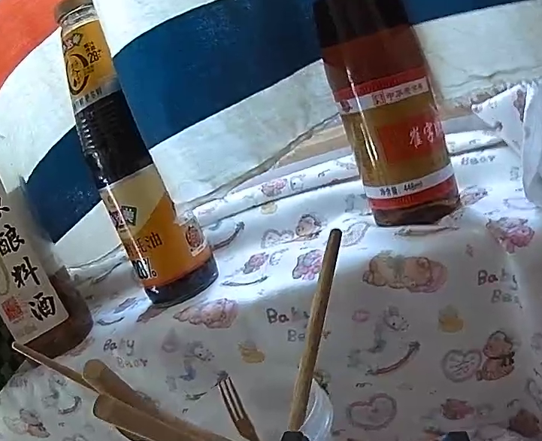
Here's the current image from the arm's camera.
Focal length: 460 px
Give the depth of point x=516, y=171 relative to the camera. That's 32.2 cm.
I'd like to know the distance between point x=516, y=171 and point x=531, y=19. About 13.2 cm, straight-line.
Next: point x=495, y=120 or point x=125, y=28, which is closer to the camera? It's point x=125, y=28.
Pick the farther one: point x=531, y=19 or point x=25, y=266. Point x=25, y=266 is the farther one.
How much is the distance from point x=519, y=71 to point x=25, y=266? 37.2 cm or so.
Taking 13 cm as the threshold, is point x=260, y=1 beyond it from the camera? yes
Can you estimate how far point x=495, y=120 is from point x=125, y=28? Best guess: 26.6 cm.
